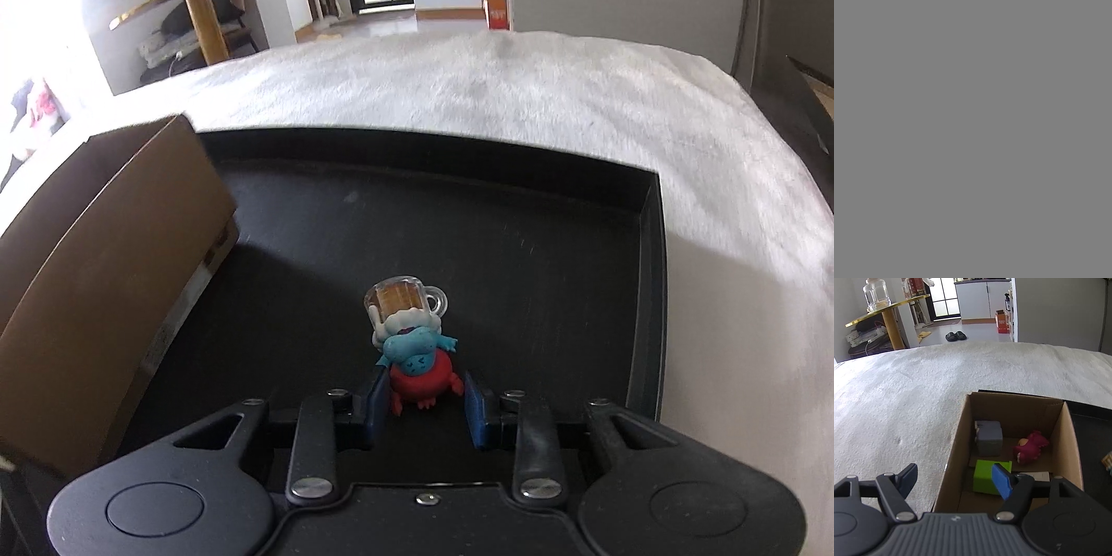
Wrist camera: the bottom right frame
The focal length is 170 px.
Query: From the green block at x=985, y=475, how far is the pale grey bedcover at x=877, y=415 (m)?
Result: About 0.345 m
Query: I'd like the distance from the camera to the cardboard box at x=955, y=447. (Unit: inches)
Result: About 7.9 in
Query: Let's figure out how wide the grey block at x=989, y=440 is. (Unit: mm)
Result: About 42 mm
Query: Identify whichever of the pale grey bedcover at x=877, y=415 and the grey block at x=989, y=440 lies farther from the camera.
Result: The pale grey bedcover
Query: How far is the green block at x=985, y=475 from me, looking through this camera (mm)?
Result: About 212 mm
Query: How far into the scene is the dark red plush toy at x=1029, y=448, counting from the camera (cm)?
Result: About 23.8 cm
